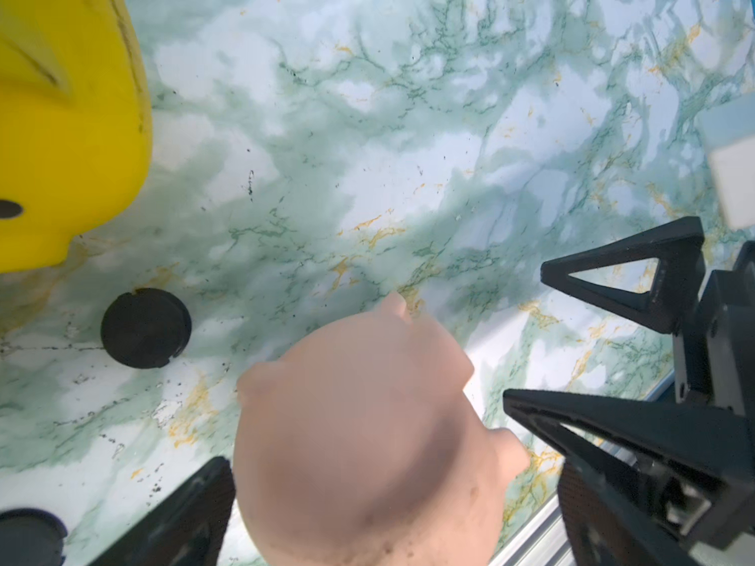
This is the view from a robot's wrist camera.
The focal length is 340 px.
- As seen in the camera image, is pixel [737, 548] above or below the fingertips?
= below
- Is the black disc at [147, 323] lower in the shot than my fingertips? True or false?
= false
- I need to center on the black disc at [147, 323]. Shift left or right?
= left
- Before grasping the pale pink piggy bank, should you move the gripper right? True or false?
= false
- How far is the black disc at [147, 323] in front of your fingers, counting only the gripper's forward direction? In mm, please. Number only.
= 71
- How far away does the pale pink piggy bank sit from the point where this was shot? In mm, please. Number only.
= 110
